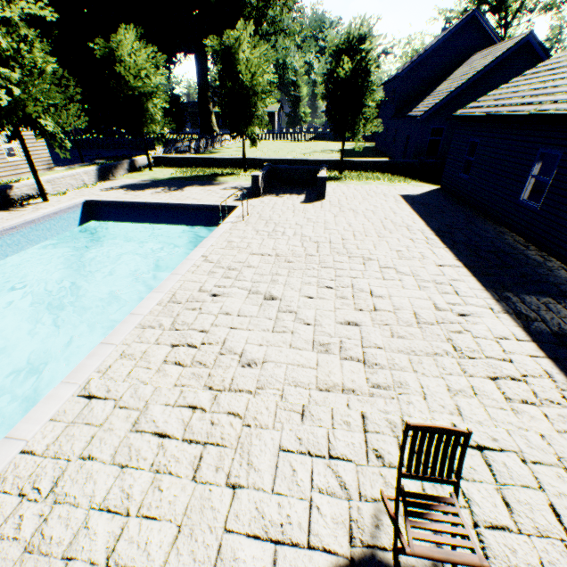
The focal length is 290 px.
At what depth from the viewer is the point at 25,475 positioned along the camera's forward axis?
307cm

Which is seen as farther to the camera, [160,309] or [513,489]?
[160,309]

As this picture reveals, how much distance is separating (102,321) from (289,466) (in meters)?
8.05

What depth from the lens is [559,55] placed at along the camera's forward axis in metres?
10.9

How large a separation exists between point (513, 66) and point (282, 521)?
2667cm

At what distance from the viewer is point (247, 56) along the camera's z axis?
16033 mm

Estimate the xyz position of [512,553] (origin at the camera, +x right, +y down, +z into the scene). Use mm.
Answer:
(2035, 2402, 2542)

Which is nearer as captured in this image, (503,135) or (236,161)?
(503,135)

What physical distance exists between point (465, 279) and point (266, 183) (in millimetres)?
11168

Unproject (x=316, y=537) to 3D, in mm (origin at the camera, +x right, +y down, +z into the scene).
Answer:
(298, 2344, 2630)

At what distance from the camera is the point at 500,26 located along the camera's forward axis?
3870 cm

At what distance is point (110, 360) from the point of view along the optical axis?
4520 mm

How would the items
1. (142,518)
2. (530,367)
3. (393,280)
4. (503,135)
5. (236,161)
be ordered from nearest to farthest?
(142,518) → (530,367) → (393,280) → (503,135) → (236,161)

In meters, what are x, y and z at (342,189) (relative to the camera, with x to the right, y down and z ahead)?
(3.20, -5.09, 15.47)

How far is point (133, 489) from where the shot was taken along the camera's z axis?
2.95m

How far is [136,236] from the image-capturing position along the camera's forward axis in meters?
14.0

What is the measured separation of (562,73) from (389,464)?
13.6 meters

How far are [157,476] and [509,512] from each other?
3.60 meters

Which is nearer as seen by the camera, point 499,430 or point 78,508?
point 78,508

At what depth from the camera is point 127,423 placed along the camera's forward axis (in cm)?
360

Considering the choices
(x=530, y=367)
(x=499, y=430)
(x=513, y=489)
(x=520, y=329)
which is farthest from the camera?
(x=520, y=329)

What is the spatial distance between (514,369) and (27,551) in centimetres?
623

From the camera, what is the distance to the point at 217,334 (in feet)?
16.6
